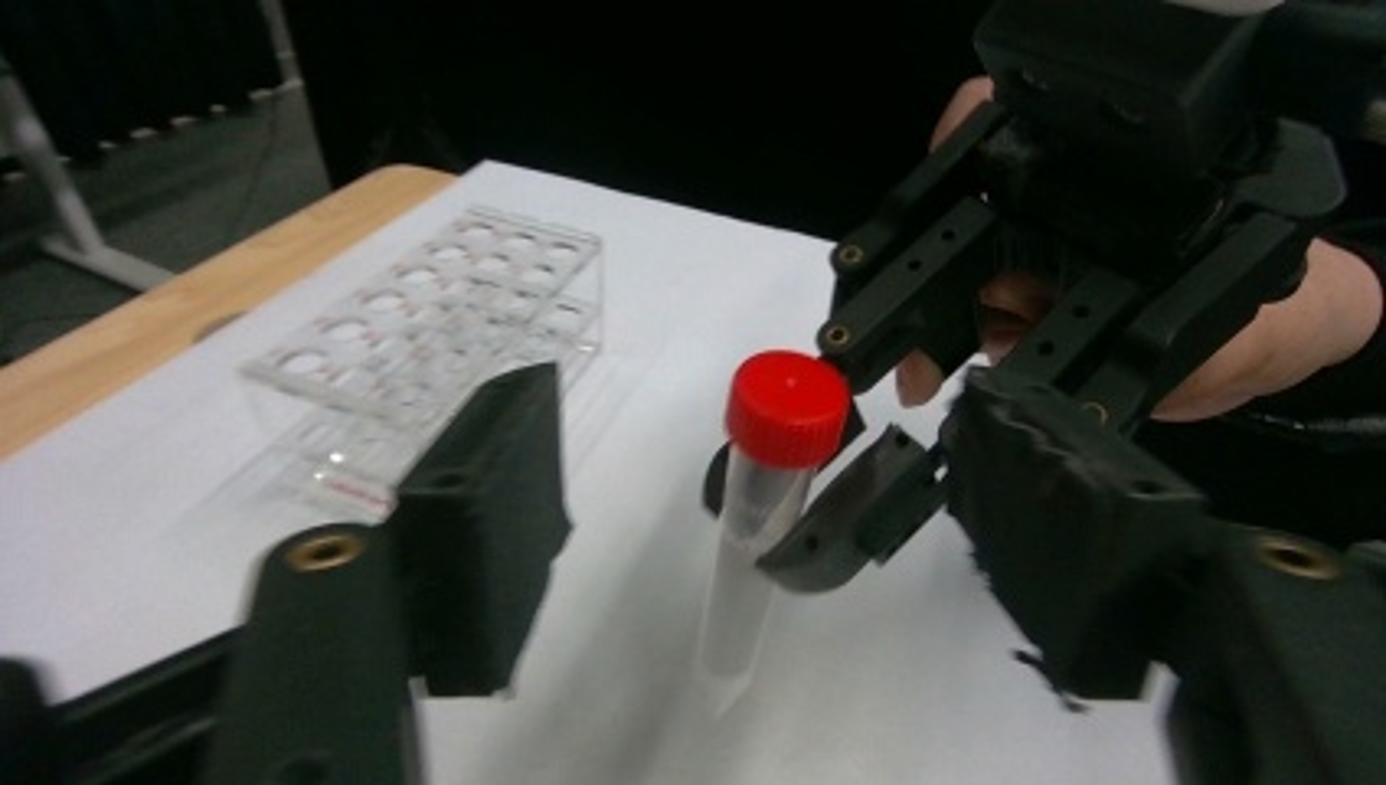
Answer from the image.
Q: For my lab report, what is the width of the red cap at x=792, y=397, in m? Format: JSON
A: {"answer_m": 0.02}
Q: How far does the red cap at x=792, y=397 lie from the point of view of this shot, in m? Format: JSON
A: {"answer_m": 0.13}
